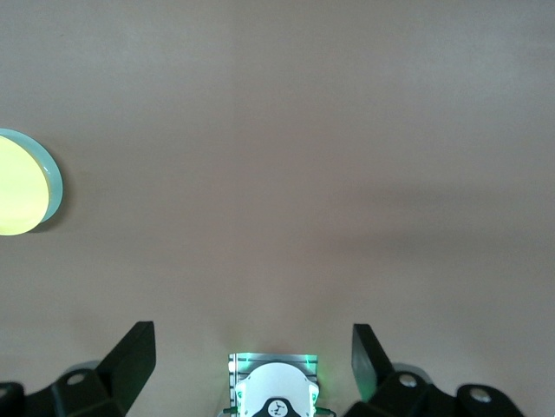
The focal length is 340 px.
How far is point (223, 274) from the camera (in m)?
0.67
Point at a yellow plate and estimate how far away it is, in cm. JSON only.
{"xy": [23, 186], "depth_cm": 57.5}
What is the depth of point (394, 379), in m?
0.11
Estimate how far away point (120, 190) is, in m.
0.62
